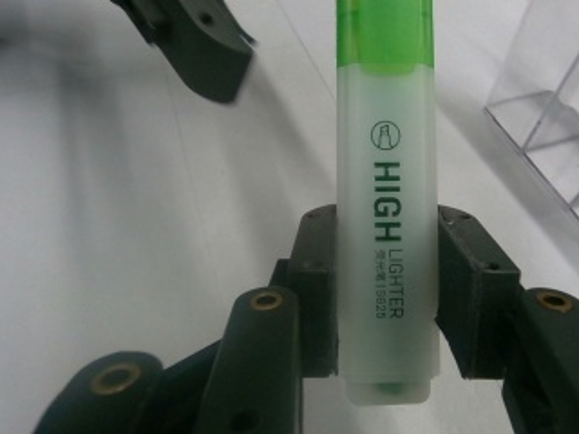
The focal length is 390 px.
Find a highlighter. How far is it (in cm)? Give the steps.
Pixel: (386, 270)
Edges: (339, 202), (435, 202)
Size in pixels = 435 - 339 = 96 px
Real size ~ 2.1 cm
Depth = focal length * real size / size in pixels = 390 * 2.1 / 96 = 8.5 cm
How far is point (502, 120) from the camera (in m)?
0.24
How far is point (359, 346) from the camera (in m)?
0.09
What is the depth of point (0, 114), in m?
0.21
